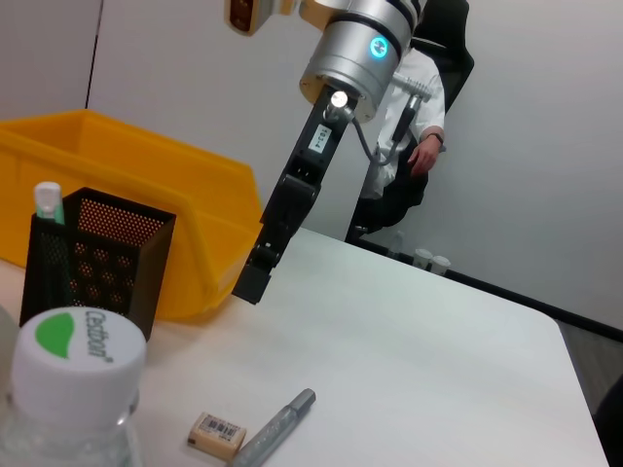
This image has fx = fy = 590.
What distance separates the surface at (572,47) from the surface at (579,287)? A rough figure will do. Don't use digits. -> One hundred eleven centimetres
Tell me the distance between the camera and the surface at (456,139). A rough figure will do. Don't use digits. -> Two hundred sixty-three centimetres
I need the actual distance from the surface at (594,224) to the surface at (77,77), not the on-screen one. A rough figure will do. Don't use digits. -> Two hundred fifty centimetres
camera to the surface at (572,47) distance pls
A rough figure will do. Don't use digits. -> Two hundred forty-two centimetres
